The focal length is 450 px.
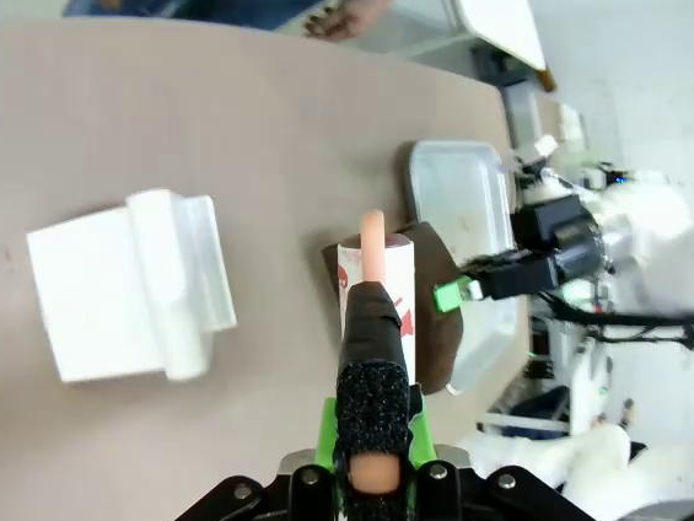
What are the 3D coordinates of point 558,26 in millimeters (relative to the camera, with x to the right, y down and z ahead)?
(1613, -1799, 2826)

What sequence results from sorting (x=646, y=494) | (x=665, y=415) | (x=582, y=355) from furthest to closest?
(x=665, y=415) → (x=582, y=355) → (x=646, y=494)

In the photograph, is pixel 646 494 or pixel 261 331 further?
pixel 646 494

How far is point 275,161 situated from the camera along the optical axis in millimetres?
408

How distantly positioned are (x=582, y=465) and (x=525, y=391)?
167.0 cm

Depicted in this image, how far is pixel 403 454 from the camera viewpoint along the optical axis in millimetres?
113

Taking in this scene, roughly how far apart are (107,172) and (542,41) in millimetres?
3561

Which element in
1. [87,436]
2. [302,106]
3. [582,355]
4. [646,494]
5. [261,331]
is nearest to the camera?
[87,436]

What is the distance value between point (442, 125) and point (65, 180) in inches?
21.25

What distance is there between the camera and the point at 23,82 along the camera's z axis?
23.4cm

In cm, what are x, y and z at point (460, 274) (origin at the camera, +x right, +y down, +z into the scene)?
(10.2, 1.2, 39.3)

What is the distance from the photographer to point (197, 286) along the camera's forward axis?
0.26 m

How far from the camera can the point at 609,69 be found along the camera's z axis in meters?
2.68

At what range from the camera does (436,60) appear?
2481mm

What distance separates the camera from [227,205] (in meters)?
0.37

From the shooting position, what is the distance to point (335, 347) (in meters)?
0.46

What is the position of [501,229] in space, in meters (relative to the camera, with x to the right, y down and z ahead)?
(0.281, -0.058, 0.777)

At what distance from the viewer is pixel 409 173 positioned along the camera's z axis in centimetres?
54.5

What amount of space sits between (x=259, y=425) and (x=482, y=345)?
459 millimetres

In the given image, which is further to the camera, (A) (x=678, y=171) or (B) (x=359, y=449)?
(A) (x=678, y=171)

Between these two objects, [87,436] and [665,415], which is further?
[665,415]

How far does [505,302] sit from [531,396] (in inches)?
68.29

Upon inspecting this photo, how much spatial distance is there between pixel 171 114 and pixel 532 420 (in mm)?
2151
